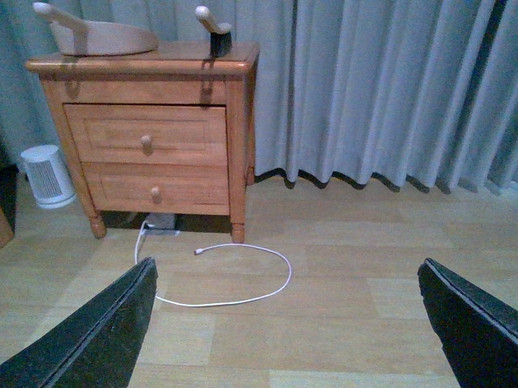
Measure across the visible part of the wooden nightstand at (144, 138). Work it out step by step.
True size: about 54.2 cm
Opposite edges: (59, 136), (253, 142)
Apparent size = sqrt((253 - 59)^2 + (142 - 136)^2) = 194 px
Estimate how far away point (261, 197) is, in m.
1.176
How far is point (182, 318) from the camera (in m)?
0.729
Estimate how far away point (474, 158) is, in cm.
108.3
